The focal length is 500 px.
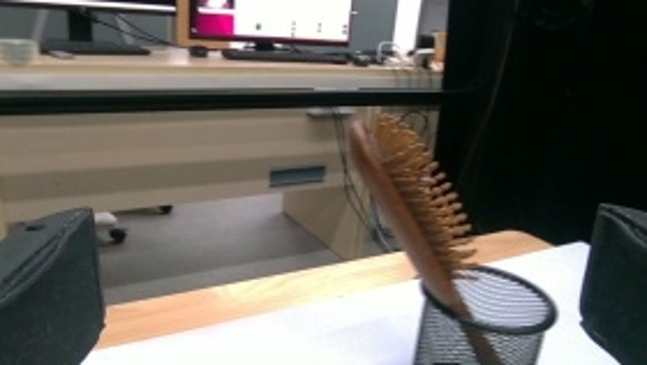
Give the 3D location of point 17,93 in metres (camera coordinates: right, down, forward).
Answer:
(-0.605, -0.176, 0.948)

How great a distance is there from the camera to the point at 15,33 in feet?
6.08

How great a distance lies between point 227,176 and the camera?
1.57 metres

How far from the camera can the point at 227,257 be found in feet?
6.11

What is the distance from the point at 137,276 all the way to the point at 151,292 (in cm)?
11.9

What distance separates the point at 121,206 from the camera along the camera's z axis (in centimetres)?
143.9

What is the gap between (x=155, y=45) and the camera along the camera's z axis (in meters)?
1.77

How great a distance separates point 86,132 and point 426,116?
1.16m

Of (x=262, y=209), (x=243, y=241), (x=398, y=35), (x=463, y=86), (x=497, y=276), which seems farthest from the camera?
(x=398, y=35)

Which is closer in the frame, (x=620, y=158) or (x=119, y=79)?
(x=119, y=79)

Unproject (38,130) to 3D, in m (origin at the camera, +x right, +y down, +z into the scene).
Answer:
(-0.739, -0.135, 1.247)

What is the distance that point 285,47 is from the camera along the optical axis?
1.88 meters

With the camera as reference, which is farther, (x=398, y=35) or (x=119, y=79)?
(x=398, y=35)

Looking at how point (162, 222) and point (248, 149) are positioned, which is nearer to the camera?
point (248, 149)

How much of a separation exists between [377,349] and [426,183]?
20.1cm

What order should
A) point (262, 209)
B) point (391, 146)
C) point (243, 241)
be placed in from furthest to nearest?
point (262, 209), point (243, 241), point (391, 146)

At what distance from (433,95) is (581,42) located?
0.45 meters

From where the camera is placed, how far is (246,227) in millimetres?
2150

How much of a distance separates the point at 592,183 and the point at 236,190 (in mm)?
1069

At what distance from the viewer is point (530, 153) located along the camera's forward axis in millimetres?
1620

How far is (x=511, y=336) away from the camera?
1.044 ft

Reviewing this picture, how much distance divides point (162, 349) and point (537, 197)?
149.7 cm

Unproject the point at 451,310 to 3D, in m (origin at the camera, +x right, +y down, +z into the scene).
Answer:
(0.082, 0.083, 0.330)
